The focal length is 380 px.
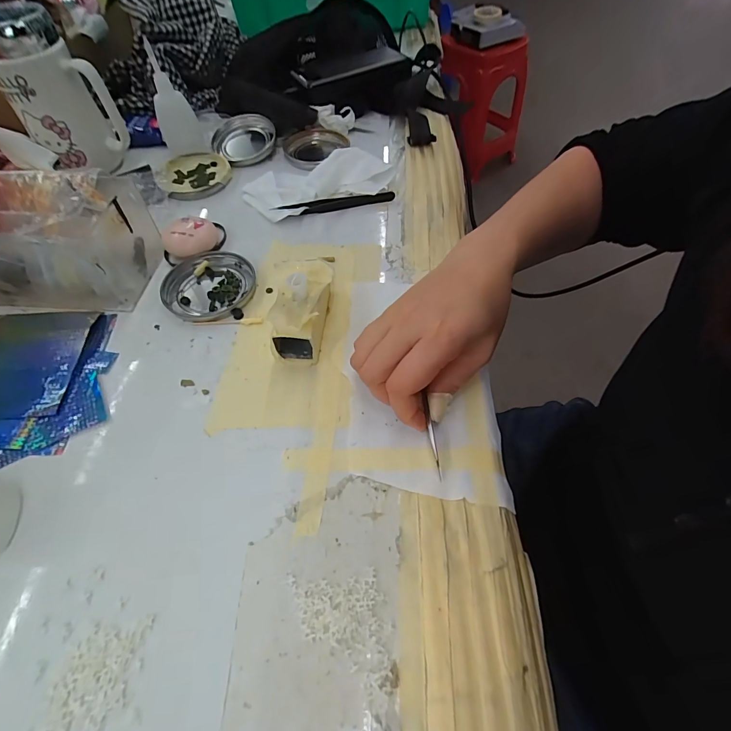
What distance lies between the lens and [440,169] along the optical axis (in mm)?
430

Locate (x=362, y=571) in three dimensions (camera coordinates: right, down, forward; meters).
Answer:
(-0.002, 0.117, 0.215)

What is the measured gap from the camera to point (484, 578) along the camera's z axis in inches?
8.09

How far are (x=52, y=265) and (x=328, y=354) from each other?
0.726ft

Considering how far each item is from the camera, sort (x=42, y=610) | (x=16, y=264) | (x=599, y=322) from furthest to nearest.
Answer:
1. (x=599, y=322)
2. (x=16, y=264)
3. (x=42, y=610)

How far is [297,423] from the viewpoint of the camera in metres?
0.267

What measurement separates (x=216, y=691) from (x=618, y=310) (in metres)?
1.373

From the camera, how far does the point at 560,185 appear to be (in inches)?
12.45

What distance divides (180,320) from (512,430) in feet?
1.147

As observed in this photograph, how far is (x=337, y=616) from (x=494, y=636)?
8.1cm

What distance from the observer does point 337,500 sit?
23.8cm

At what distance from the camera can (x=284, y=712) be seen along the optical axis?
18.3 centimetres

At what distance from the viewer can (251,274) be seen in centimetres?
35.2

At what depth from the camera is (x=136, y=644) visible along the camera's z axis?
7.79 inches

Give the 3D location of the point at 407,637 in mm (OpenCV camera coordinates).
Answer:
(22, 141, 196)

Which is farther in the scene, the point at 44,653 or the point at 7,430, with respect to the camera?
the point at 7,430

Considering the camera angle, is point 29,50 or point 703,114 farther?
point 29,50

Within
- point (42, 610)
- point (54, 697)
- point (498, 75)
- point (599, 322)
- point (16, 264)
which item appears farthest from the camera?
point (498, 75)

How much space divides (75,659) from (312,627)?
0.121 m

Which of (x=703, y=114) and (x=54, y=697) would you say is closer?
(x=54, y=697)

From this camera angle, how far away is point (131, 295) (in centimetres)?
33.6

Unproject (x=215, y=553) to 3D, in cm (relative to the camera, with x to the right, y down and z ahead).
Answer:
(-8.7, 10.9, 22.2)

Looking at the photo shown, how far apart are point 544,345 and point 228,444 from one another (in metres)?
1.237
